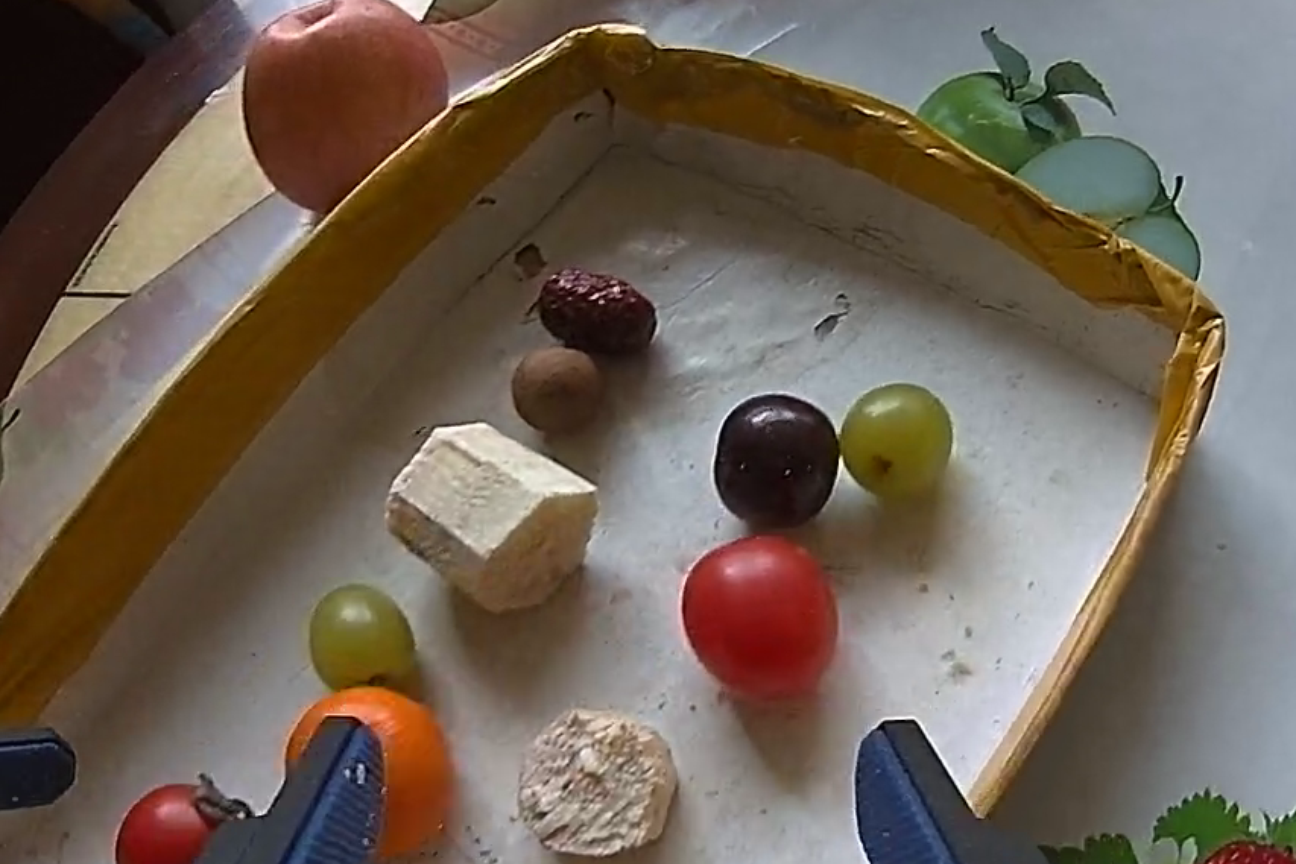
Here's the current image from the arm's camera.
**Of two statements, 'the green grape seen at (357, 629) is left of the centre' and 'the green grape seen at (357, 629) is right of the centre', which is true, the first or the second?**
the first

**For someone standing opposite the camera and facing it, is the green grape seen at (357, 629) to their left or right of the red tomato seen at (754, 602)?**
right

